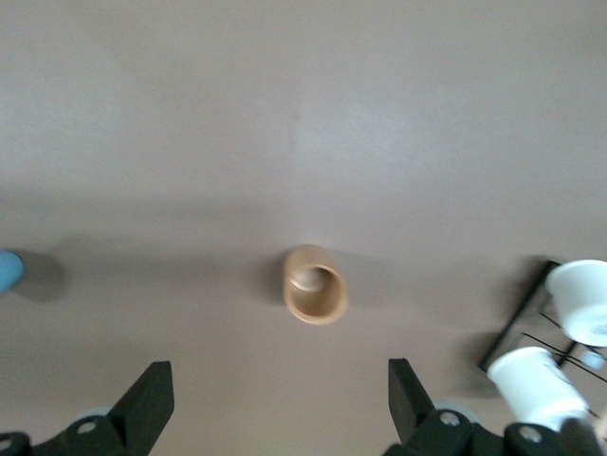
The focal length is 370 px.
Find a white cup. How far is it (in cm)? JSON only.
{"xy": [541, 396], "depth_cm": 48.8}
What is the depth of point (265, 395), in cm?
63.2
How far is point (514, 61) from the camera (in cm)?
55.4
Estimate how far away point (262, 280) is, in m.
0.59
